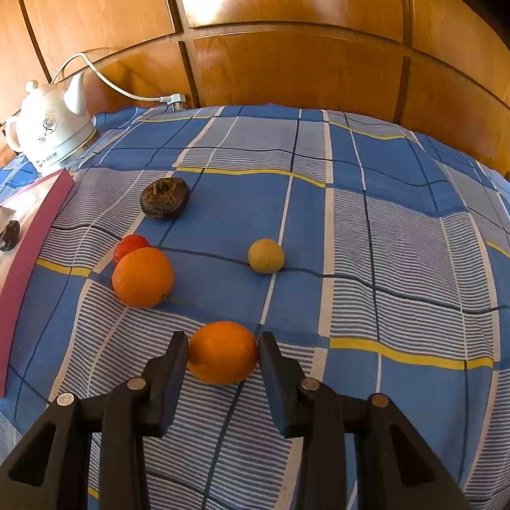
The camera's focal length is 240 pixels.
1. Would carrying the red tomato at [134, 241] to the bigger orange at [222, 351] move it farther from the camera or closer to the camera?
Closer.
2. Please say whether the small yellow fruit at [265, 255] appears left or right of the blue checked cloth at [407, 291] in the photo.
Left.
3. From the camera's view, does the red tomato at [134, 241] sit to the right or to the left of the bigger orange at [222, 351]?
Left.
4. Based on the image, is the small yellow fruit at [265, 255] more than 0.01 metres across? Answer yes or no.
Yes.
5. is the small yellow fruit at [265, 255] down or up from the bigger orange at [222, 351] in the frame
Up.
